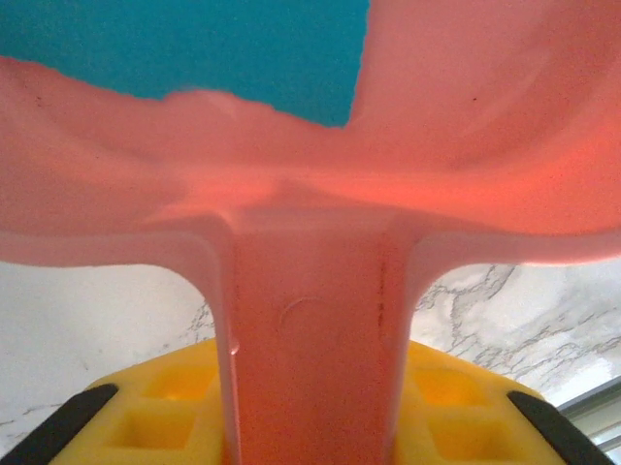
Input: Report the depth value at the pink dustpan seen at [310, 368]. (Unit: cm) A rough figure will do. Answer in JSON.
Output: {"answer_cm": 5}
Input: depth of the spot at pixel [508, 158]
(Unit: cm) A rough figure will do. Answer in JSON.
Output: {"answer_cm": 8}
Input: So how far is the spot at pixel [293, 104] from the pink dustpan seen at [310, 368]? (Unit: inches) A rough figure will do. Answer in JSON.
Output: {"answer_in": 2}
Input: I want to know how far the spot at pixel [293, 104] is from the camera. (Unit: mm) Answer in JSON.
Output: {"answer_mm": 80}
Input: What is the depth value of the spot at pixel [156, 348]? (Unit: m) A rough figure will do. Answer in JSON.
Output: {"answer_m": 0.14}
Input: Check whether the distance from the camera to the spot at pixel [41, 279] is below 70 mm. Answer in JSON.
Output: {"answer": false}
